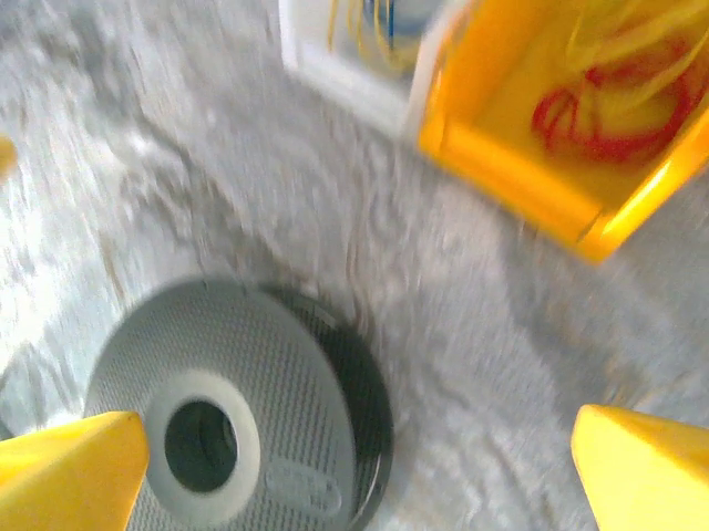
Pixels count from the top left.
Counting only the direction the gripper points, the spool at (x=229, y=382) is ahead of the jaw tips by 125 millimetres.
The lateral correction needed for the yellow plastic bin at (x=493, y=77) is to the right.
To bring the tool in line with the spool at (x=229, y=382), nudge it left.
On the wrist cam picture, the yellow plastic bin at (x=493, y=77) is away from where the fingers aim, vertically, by 64 millimetres up.
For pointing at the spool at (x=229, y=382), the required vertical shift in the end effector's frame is down.
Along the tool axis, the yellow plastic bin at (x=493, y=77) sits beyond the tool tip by 208 millimetres.
